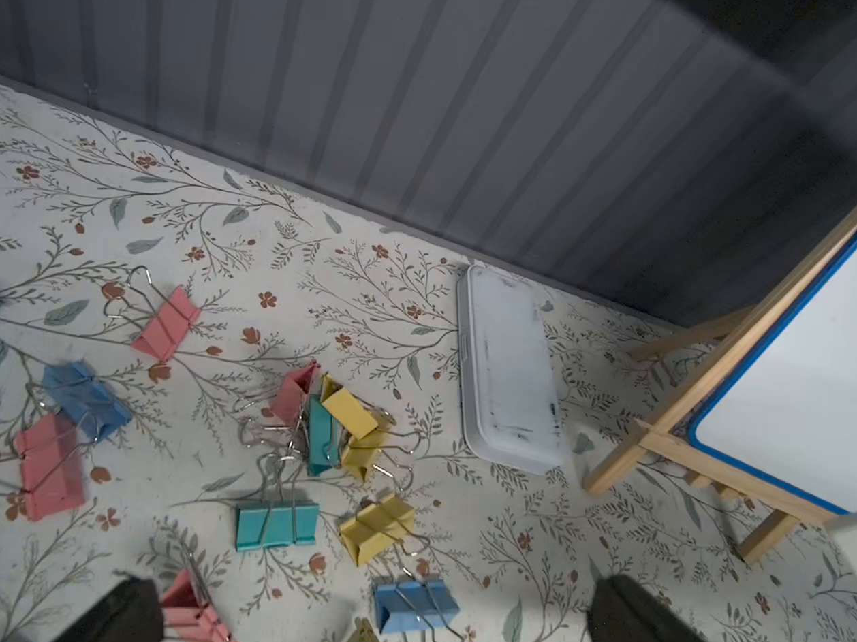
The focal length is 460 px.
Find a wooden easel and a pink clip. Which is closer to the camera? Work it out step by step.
Wooden easel: at (744, 325), depth ≈ 34.7 cm
Pink clip: at (45, 444), depth ≈ 26.2 cm
Compare the depths: 26.2 < 34.7
Answer: pink clip
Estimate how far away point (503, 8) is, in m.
0.391
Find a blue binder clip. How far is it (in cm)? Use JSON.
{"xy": [272, 526], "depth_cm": 29.2}
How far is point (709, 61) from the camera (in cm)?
41.6
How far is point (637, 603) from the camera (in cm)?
8.3
